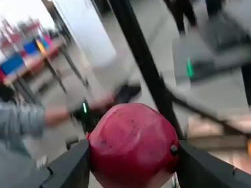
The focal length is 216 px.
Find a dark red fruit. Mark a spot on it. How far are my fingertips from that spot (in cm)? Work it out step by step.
Where the fingertips would meet: pixel (133, 148), depth ≈ 10.9 cm
Dark red fruit: pixel (131, 149), depth ≈ 9.3 cm
Forward = object depth − fingertip depth = 9.3 − 10.9 = -1.6 cm
Right of the fingertips ≈ -0.2 cm
Down from the fingertips ≈ -0.2 cm
Straight-line distance = √(forward² + right² + down²) = √((-1.6)² + (-0.2)² + (-0.2)²) = 1.6 cm
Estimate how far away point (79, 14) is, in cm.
390.4
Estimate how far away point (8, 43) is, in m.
3.909
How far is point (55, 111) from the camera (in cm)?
79.2
